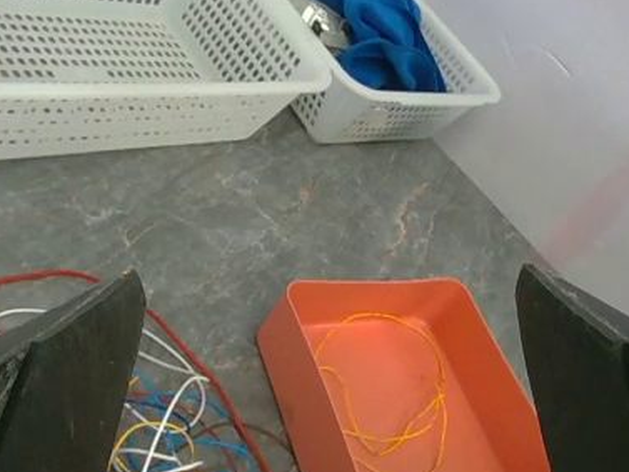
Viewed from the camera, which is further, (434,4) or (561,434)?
(434,4)

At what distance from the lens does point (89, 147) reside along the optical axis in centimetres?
52.2

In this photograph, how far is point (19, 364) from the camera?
95 millimetres

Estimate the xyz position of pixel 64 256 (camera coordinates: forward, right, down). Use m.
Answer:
(0.465, -0.176, 0.014)

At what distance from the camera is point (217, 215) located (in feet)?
1.84

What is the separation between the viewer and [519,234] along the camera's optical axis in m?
0.78

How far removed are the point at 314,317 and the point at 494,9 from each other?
19.35 inches

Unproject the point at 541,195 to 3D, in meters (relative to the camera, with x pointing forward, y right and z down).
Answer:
(0.801, 0.282, -0.050)

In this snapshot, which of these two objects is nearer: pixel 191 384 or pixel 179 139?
pixel 191 384

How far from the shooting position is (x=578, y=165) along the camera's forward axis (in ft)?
2.50

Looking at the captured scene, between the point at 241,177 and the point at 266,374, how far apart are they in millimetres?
203

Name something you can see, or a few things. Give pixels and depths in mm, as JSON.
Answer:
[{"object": "baskets", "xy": [75, 120], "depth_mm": 469}, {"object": "blue cloth", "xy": [371, 20], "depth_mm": 701}]

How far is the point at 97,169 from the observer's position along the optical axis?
53.1 cm

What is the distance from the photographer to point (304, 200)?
63.0 centimetres

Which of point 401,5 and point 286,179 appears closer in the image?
point 286,179

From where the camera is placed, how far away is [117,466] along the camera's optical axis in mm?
386

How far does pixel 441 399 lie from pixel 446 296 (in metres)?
0.09

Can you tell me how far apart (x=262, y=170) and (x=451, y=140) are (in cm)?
33.7
